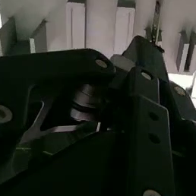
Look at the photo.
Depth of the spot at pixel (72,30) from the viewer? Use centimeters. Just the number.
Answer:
29.6
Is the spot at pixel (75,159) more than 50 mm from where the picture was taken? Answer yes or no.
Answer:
yes
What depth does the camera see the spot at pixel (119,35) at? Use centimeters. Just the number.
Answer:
29.2
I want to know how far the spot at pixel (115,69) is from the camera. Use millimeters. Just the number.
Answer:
127
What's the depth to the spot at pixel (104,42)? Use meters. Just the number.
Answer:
0.308
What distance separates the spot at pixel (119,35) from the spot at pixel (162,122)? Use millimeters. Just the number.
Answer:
209
